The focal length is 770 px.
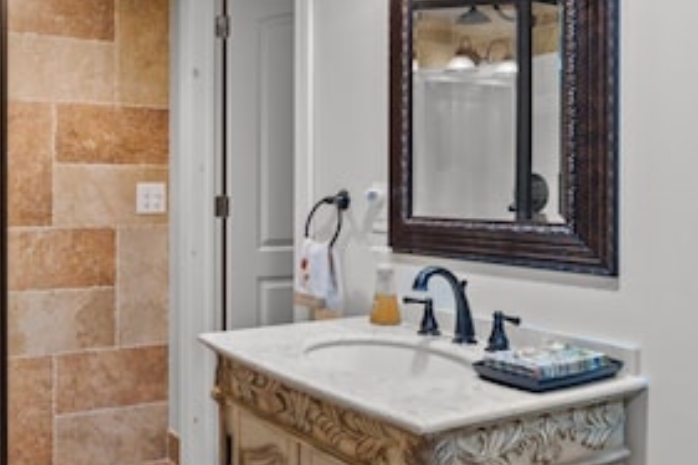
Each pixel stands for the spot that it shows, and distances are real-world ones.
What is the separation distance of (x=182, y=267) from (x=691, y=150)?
2.15 metres

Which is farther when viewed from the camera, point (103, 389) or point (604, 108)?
point (103, 389)

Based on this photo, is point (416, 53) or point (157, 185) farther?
point (157, 185)

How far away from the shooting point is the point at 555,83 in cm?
171

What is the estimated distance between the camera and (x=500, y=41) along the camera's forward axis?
184 cm

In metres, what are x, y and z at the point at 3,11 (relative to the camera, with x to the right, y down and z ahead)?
(-1.18, -0.75, 2.45)

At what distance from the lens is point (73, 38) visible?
2959mm

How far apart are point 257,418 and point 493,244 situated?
665 mm

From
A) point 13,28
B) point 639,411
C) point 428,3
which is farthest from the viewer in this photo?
point 13,28

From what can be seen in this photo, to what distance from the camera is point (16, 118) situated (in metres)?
2.86

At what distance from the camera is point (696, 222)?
1.50 m

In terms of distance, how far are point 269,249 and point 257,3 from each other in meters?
1.04

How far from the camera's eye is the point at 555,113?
1719 millimetres

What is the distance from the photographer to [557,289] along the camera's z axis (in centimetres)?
175

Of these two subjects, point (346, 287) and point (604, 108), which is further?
point (346, 287)

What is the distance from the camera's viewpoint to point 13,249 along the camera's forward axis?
2899mm

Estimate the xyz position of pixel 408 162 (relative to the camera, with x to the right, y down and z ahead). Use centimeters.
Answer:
(14, -18, 205)

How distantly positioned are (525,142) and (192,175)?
66.1 inches

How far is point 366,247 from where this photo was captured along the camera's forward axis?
7.30ft

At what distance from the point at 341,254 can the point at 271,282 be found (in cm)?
108

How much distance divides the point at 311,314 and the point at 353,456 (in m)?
0.91

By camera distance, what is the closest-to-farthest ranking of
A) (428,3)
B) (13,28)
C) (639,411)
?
(639,411) < (428,3) < (13,28)

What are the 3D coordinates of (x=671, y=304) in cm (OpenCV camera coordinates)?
(57, 13, 155)
